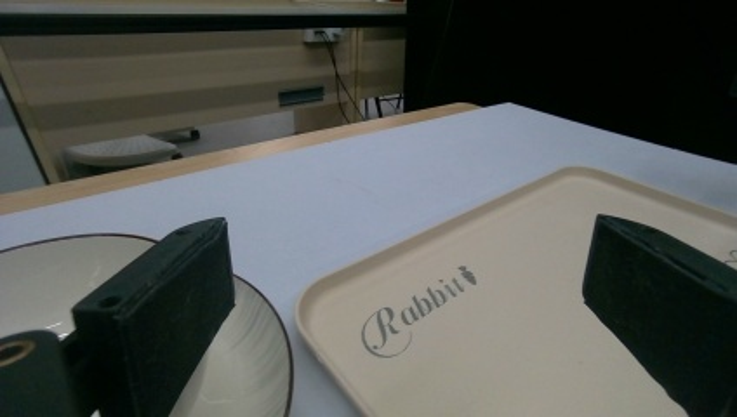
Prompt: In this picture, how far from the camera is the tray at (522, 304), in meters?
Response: 0.241 meters.

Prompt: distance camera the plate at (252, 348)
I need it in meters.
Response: 0.186 meters.

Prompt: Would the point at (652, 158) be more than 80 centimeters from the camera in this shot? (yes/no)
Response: No.

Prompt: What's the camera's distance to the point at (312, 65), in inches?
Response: 57.7 inches.

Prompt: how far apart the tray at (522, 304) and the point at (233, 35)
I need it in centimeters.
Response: 131.2 centimeters.

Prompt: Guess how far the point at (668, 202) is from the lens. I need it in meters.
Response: 0.365 meters.

